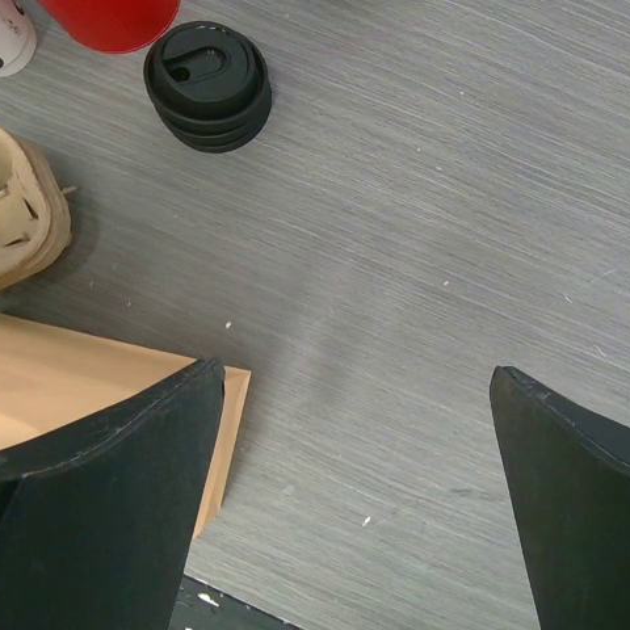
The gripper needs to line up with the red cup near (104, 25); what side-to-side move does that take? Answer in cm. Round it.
19 centimetres to the left
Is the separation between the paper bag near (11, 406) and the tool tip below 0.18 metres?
Yep
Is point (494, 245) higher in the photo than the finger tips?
Yep
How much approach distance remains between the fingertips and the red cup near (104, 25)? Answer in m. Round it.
Around 0.32 metres
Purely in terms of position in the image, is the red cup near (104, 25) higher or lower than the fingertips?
Higher
